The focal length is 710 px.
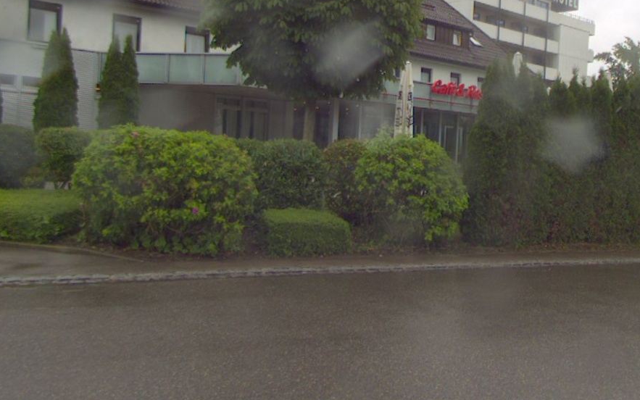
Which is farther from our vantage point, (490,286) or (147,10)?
(147,10)

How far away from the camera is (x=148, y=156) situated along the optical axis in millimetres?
9696

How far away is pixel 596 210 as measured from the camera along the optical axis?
12.3 metres

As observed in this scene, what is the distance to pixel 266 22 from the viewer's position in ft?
51.6

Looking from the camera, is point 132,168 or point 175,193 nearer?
point 132,168

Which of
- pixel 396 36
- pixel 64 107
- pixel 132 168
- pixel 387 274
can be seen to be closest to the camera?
pixel 132 168

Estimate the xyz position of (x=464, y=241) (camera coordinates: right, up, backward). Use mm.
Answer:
(2355, -645, -11516)

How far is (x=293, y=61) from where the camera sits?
46.9 ft

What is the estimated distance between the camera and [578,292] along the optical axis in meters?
12.2

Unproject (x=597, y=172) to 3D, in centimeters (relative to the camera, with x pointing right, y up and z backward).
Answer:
(490, 46, -1232)

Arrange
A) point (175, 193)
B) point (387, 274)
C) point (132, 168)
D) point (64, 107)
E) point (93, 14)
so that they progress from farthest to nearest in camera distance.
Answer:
1. point (93, 14)
2. point (64, 107)
3. point (387, 274)
4. point (175, 193)
5. point (132, 168)

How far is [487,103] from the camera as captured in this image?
11414 millimetres

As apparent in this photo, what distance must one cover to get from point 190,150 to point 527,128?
18.1ft

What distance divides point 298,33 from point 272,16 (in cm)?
66

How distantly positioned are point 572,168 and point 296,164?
15.6 ft

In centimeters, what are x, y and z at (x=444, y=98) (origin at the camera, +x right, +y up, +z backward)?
(496, 386, -2792)

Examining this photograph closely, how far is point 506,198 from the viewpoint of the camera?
11673 mm

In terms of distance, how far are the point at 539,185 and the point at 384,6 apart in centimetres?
523

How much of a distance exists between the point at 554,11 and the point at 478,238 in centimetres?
6934

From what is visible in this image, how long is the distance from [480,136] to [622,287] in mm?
3900

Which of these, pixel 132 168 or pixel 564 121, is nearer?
pixel 132 168

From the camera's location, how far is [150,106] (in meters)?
24.5

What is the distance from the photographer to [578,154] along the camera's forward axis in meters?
12.1
